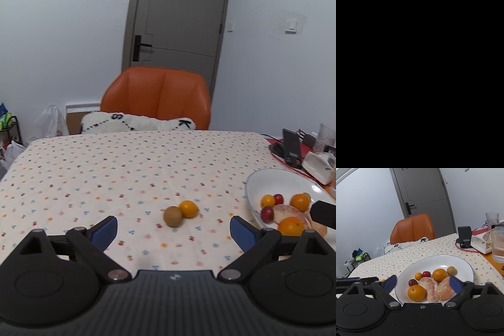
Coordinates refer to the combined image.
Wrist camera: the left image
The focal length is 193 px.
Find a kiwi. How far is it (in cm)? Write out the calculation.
Location: (173, 216)
Endpoints: (169, 207), (177, 227)
Size in pixels = sqrt((177 - 169)^2 + (227 - 207)^2) = 22 px
Real size: about 2.9 cm
Distance from the camera = focal length * real size / size in pixels = 193 * 2.9 / 22 = 25.4 cm
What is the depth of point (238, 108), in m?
1.44
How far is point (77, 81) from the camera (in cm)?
134.9
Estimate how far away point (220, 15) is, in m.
1.33
